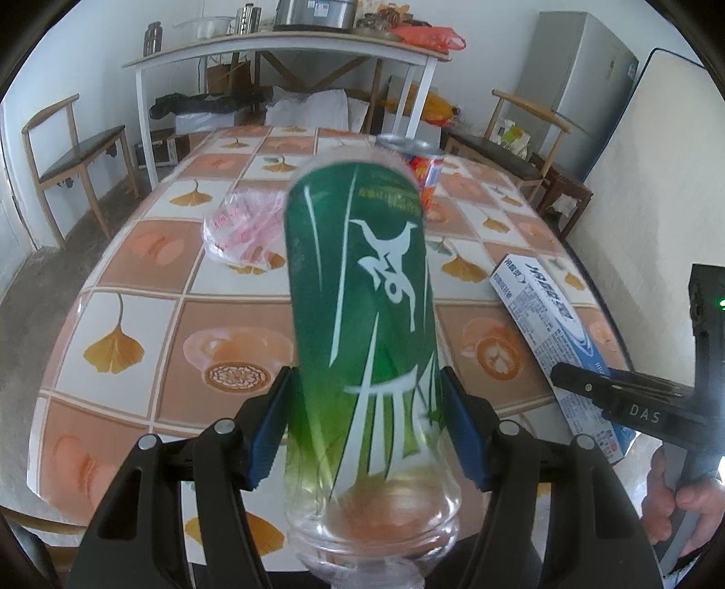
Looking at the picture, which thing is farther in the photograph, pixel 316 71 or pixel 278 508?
pixel 316 71

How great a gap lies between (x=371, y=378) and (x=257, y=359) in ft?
0.33

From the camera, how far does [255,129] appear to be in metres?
0.44

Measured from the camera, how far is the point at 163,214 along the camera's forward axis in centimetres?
22.7

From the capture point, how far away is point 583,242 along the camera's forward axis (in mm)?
1237

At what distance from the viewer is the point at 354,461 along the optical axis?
0.257 ft

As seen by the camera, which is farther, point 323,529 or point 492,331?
point 492,331

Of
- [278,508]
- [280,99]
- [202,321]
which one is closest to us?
[278,508]

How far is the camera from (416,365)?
94 mm

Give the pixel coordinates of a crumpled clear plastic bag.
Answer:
(240, 231)

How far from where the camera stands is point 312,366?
9.4 centimetres

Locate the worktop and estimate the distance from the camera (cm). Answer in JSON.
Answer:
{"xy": [136, 277], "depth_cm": 17.4}

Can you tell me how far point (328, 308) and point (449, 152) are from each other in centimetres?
118.8

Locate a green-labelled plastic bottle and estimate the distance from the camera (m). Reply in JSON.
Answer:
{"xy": [363, 290], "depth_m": 0.095}

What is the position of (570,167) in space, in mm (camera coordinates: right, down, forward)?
(1383, -910, 1291)

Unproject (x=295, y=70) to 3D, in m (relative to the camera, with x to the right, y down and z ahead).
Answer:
(-0.448, -1.568, 1.332)

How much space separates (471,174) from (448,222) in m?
0.22

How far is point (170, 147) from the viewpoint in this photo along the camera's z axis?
112.1cm

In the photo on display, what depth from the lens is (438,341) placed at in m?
0.19

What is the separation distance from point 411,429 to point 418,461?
1.2 cm
